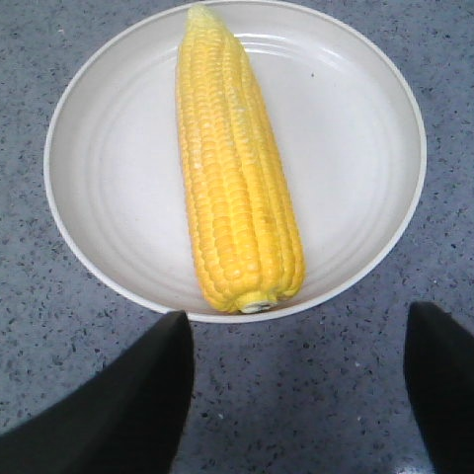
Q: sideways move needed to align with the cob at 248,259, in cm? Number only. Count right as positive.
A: -2
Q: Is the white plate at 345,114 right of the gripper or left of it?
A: right
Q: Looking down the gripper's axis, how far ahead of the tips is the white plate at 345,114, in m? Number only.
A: 0.19
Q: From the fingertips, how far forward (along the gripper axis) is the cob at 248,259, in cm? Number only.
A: 8
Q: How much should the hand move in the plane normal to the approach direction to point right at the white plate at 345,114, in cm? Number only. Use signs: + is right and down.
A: (3, -2)
